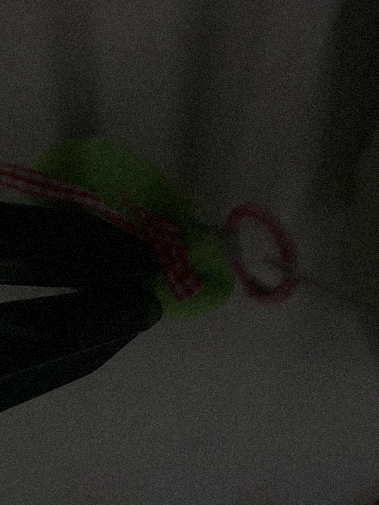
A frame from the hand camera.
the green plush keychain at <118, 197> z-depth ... 87 mm
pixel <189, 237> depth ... 87 mm
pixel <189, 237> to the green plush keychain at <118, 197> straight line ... 23 mm
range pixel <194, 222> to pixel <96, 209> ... 27 mm
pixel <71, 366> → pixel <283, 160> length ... 93 mm
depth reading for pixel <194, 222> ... 88 mm
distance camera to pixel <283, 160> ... 110 mm
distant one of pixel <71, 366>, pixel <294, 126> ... pixel <294, 126>
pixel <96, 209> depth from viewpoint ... 85 mm
